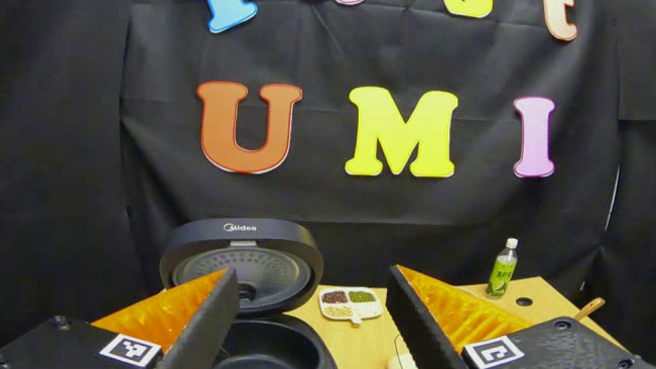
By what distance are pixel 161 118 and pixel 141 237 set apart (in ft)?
1.504

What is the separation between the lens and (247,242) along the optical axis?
0.341m

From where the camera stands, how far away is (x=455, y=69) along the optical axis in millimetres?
839

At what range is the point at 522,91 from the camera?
0.822 metres

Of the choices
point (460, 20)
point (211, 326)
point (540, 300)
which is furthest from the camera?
point (460, 20)

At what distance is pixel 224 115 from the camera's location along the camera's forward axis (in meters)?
0.868

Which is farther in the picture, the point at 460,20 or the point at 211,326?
the point at 460,20

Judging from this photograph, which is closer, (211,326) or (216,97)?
(211,326)

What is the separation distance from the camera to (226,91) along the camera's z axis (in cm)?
85.2

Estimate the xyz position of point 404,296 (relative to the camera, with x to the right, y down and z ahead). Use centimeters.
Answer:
(3.3, 5.7, 13.2)

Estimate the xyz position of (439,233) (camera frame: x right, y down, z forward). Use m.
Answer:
(0.333, 0.175, 0.920)

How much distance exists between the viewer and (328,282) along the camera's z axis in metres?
0.965

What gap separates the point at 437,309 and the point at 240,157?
33.41 inches

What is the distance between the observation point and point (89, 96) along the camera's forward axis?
70.0 centimetres

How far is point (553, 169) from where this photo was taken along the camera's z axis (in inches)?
33.09

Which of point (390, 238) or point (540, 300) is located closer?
point (540, 300)

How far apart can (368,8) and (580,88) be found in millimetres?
764

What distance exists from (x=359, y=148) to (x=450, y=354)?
831 millimetres

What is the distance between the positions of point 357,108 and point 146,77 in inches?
25.73

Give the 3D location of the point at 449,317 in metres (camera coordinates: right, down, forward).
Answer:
(0.045, 0.058, 0.106)

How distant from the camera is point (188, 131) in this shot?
876 mm

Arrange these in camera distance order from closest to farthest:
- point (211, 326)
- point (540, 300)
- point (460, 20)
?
point (211, 326)
point (540, 300)
point (460, 20)

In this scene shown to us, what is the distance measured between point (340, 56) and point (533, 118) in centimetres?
63.4
